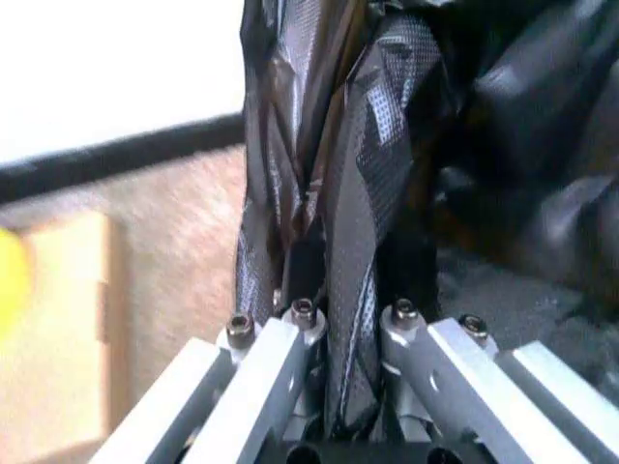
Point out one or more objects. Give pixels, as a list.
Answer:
- garbage bag (353, 251)

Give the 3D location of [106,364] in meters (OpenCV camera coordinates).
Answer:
(-0.203, 0.098, 0.315)

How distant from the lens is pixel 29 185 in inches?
15.56

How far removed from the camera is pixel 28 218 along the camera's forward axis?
1.313ft

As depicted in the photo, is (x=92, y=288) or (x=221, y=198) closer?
(x=92, y=288)

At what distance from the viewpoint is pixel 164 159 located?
440 millimetres

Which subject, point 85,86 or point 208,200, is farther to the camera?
point 208,200

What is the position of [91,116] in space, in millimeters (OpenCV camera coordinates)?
(-254, -105, 366)

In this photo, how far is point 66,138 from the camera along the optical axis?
376 mm

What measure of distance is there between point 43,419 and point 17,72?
0.25 m

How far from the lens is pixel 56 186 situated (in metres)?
0.41

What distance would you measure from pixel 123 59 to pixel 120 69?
0.033 feet

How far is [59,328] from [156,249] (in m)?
0.12

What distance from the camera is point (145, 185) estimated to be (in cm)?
43.1

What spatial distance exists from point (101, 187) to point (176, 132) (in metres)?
0.12

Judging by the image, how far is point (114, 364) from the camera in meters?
0.33

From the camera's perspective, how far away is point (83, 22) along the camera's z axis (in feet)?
0.98

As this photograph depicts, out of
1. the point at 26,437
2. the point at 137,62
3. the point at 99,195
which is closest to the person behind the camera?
the point at 26,437
